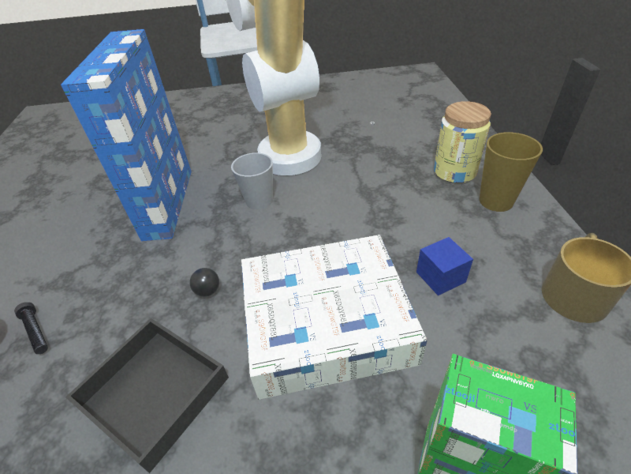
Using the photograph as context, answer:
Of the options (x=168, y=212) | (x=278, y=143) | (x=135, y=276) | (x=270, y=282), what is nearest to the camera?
(x=270, y=282)

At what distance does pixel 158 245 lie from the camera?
2.256 ft

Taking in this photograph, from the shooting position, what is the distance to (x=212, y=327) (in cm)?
56.1

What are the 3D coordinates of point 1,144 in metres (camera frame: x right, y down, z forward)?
(-0.767, -0.225, 0.977)

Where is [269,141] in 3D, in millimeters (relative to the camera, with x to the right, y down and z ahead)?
(-98, -203, 846)

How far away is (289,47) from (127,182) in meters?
0.334

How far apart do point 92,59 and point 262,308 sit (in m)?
0.421

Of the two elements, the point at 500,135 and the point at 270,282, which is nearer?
the point at 270,282

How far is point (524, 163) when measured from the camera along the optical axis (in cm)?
61.3

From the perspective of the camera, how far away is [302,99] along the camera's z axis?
0.743 metres

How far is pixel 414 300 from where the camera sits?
1.879 ft

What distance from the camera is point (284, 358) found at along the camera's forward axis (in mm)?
454

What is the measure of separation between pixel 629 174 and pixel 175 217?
192.8 cm

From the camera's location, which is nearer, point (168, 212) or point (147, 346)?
point (147, 346)

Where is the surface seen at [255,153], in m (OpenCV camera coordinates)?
(-0.108, -0.151, 0.726)

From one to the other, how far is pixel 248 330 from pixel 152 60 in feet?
1.615

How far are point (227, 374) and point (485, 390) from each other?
318 millimetres

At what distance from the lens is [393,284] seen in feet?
1.707

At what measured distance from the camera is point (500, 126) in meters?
2.083

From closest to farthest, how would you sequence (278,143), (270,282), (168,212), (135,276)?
1. (270,282)
2. (135,276)
3. (168,212)
4. (278,143)

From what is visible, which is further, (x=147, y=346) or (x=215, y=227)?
(x=215, y=227)

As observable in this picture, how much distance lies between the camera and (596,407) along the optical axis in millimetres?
453

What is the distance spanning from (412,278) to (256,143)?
49.8 cm
